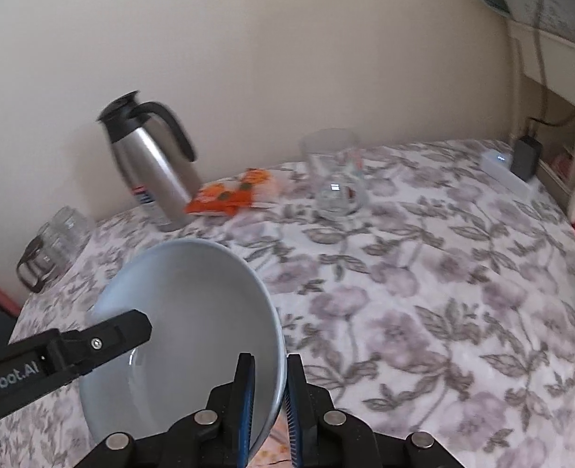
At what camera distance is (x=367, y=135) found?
55.6 cm

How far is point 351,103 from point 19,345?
58.3 cm

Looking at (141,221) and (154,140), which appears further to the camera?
(141,221)

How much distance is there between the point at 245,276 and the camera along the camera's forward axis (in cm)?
12.3

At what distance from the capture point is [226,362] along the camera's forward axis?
0.411 ft

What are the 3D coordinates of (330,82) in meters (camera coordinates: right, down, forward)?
(0.085, -0.291, 0.494)

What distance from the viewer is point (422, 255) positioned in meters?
0.34

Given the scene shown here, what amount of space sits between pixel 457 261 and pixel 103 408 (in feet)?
1.22

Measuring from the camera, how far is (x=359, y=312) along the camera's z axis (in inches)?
12.30

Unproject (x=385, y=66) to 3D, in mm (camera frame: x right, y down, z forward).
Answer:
(188, -325, 459)

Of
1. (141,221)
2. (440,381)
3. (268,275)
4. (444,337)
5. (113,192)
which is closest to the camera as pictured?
(440,381)

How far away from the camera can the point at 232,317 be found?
5.17 inches

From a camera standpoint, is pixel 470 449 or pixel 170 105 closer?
pixel 470 449

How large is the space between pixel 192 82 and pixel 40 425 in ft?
2.33

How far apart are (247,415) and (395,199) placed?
1.336 feet

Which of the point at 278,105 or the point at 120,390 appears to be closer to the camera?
the point at 120,390

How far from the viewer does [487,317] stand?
258 mm

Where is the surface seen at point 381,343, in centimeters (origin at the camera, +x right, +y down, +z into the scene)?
(10.1, 11.2, 27.9)

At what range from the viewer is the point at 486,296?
274 mm

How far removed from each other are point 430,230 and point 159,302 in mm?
350

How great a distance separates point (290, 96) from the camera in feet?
1.69

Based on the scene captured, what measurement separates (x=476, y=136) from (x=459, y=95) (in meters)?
0.10

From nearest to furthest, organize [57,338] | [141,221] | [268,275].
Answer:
[57,338]
[268,275]
[141,221]
